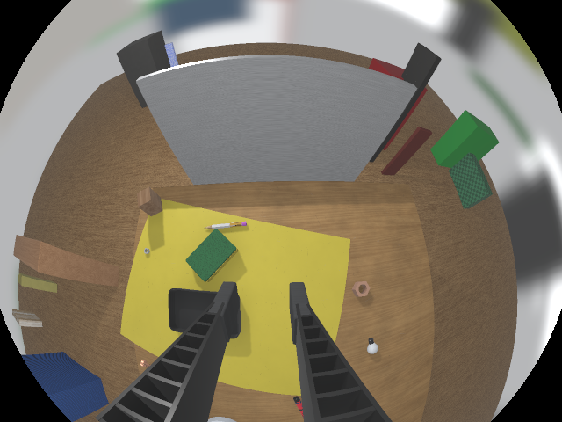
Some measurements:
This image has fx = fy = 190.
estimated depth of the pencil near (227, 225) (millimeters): 381
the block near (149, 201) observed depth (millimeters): 337
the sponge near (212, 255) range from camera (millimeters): 336
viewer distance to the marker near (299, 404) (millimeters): 233
